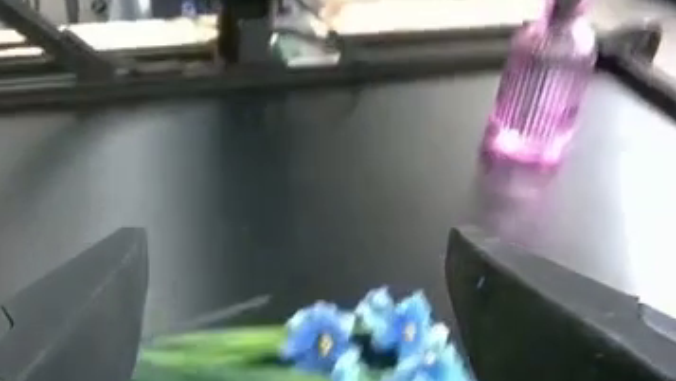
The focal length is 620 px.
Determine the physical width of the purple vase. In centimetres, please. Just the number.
6.5
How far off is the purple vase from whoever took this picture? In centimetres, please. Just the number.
44.4
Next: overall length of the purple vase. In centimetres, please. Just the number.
11.8
